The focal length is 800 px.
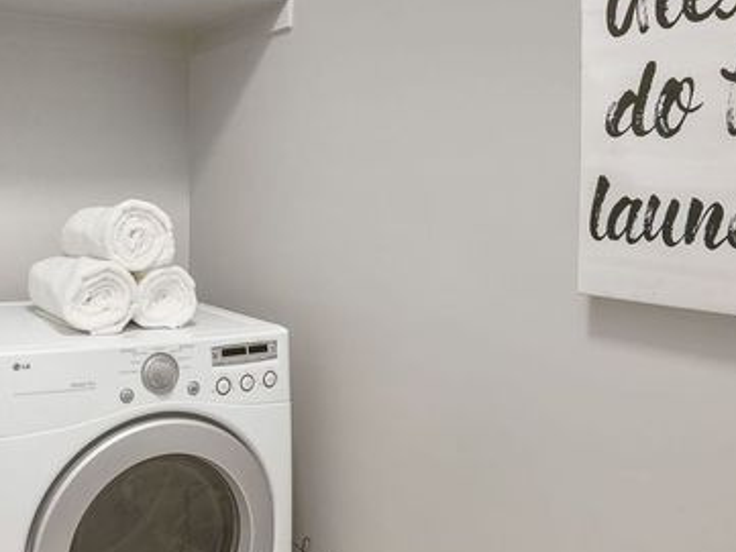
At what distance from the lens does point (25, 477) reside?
1453 mm

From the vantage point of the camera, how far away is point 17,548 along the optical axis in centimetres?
147

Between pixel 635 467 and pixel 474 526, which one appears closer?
pixel 635 467

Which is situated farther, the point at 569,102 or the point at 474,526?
the point at 474,526

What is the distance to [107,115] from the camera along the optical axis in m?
2.26

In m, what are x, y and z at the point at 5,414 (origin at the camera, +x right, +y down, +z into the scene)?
(-0.67, 0.26, 1.42)

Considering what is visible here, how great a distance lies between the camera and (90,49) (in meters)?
2.20

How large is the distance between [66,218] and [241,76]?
25.8 inches

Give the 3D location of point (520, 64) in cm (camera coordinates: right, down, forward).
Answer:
(26, -37, 144)

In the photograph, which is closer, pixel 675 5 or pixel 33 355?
pixel 675 5

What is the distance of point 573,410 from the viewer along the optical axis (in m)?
1.43

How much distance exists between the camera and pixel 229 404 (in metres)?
1.69

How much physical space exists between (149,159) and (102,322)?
87 cm

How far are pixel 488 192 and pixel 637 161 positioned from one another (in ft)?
1.03

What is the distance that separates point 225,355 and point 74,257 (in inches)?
18.4

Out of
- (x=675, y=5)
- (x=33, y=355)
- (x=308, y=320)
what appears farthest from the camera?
(x=308, y=320)

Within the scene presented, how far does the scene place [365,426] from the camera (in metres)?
1.86

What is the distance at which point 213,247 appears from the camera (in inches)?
92.2

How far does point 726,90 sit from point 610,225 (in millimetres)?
251

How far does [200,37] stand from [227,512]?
1.36 metres

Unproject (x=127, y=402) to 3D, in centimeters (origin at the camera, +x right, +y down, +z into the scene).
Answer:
(-48, 25, 155)

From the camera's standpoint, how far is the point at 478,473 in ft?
5.25

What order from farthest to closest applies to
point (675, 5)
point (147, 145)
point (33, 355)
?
point (147, 145), point (33, 355), point (675, 5)
